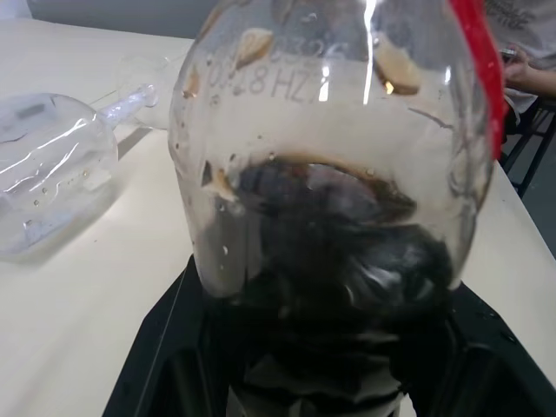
The depth at the point at (458,324) is 6.5 cm.
Measured from the camera, the point at (40,212) is 17.1 cm away.
The 3D distance between the point at (104,166) and the point at (458,324) comes to 19.9 cm.
In the depth comparison of the point at (135,134) and the point at (274,388), the closer one is the point at (274,388).
In the real scene, the point at (40,212) and the point at (135,134) are separated by 12.8 cm, point to point.
The distance of the point at (187,302) from the point at (38,241) is about 15.2 cm.
